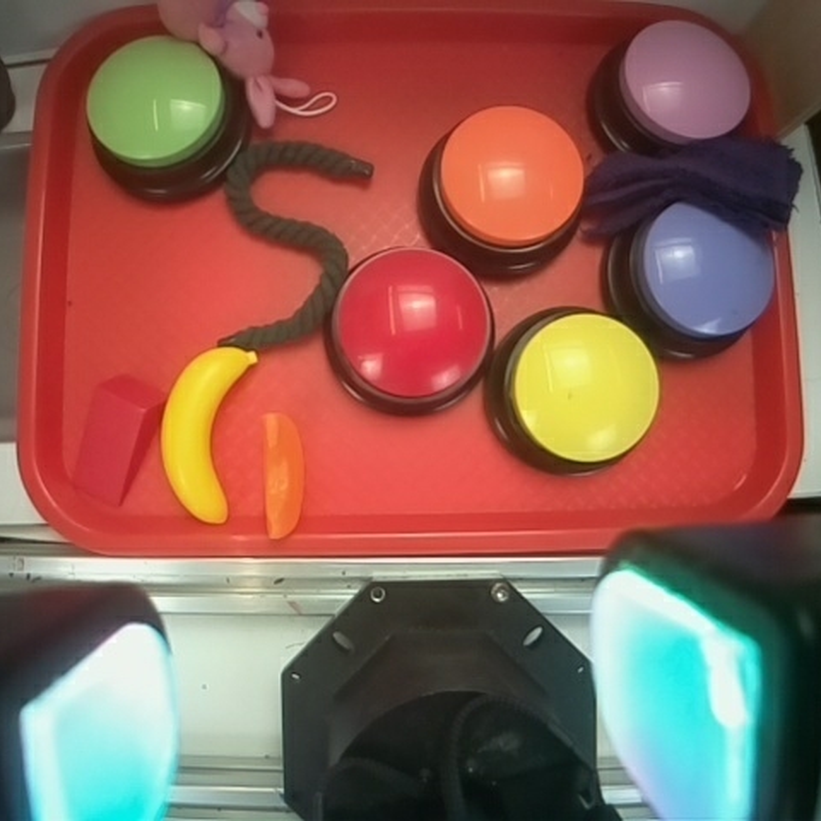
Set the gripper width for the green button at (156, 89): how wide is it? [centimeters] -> about 6.8 centimeters
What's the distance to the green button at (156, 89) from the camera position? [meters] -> about 0.271 meters
